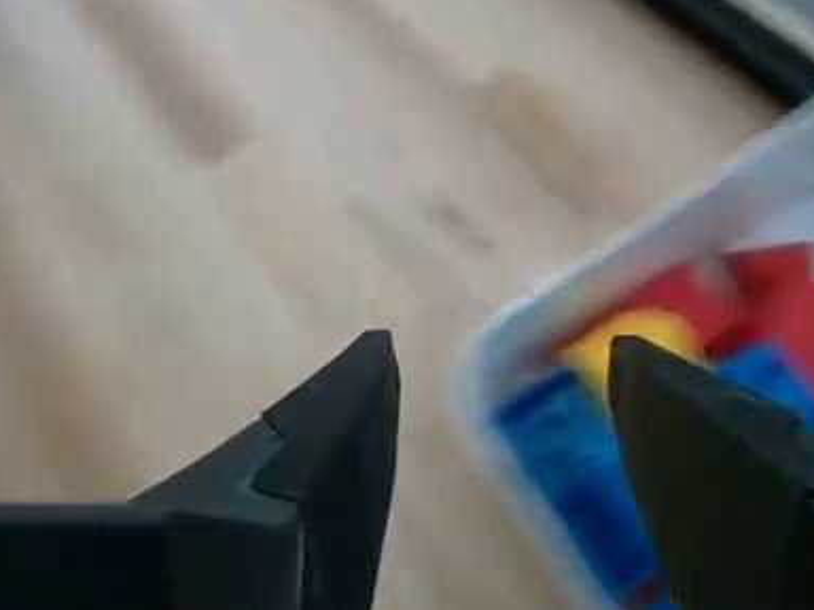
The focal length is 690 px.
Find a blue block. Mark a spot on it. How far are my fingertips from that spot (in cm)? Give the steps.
Where the fingertips would meet: at (507, 360), depth ≈ 10.9 cm
Blue block: at (552, 420), depth ≈ 21.1 cm
Ahead = object depth - fingertip depth = 21.1 - 10.9 = 10.2 cm
Right of the fingertips ≈ 2.4 cm
Down from the fingertips ≈ 3.6 cm
Distance = √(ahead² + right² + down²) = √(10.2² + 2.4² + 3.6²) = 11.1 cm
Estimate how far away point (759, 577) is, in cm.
6.5
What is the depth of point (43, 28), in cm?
40.1
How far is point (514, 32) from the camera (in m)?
0.351
